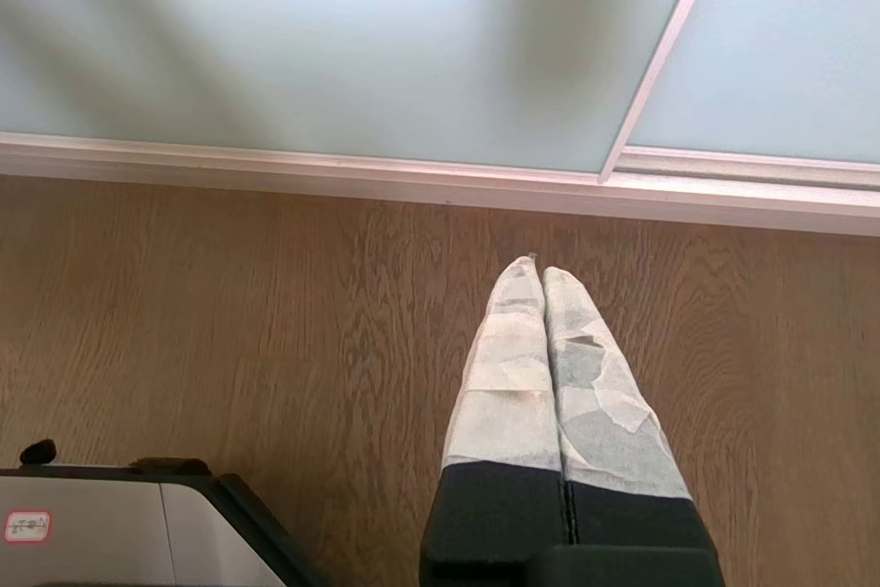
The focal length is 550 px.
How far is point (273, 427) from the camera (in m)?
0.69
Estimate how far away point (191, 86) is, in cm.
55.6
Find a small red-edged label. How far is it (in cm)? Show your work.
Position in the image: (26, 524)
Edge pixels: (5, 527), (50, 527)
Size in pixels = 50 − 5 = 45 px
Actual size ≈ 3.3 cm
Depth = focal length × actual size ÷ size in pixels = 550 × 3.3 ÷ 45 = 40.3 cm
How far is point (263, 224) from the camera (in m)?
0.75
